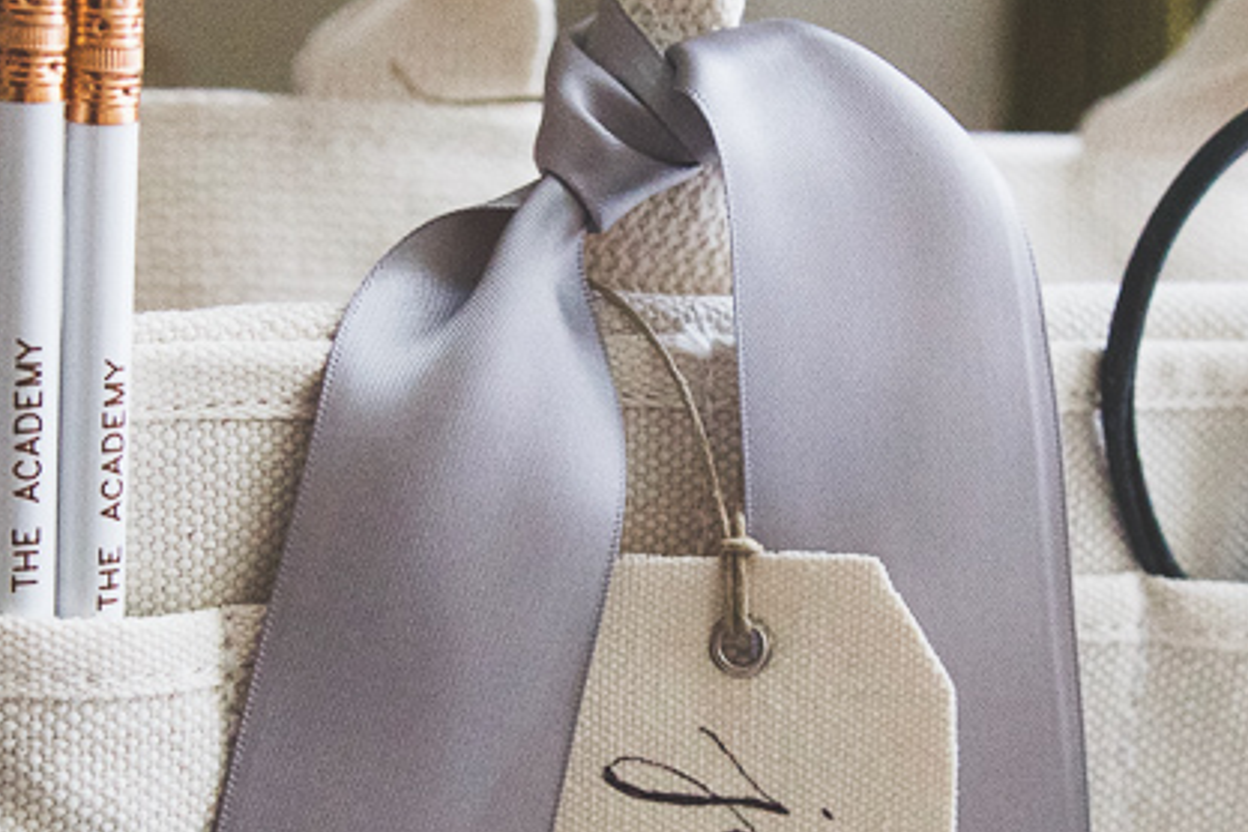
the gray satin ribbon located at (486, 743) camera depth - 0.333 metres
the white pencil located at (25, 261) distance from viewpoint - 0.315 metres
camera depth of the string loop on tag - 0.338 metres
